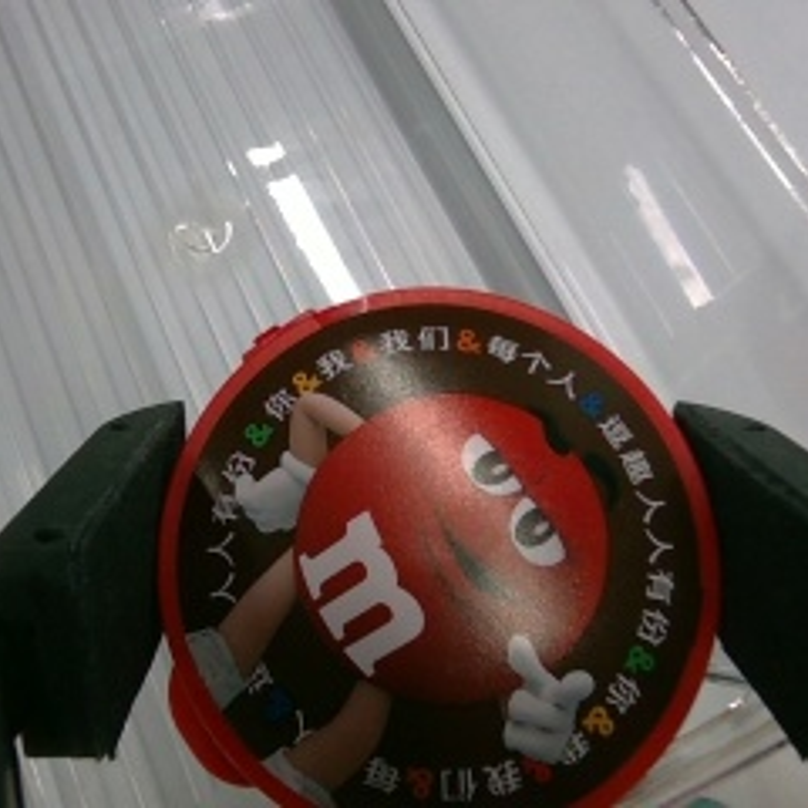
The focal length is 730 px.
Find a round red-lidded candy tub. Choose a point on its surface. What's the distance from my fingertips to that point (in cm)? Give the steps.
Where the fingertips would meet: at (423, 446), depth ≈ 11.2 cm
Round red-lidded candy tub: at (446, 560), depth ≈ 7.1 cm
Ahead = object depth - fingertip depth = 7.1 - 11.2 = -4.1 cm
Right of the fingertips ≈ -0.1 cm
Down from the fingertips ≈ 0.9 cm
Straight-line distance = √(ahead² + right² + down²) = √((-4.1)² + (-0.1)² + 0.9²) = 4.2 cm
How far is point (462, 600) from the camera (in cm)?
7.0
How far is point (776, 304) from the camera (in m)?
0.179
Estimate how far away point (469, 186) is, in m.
0.186
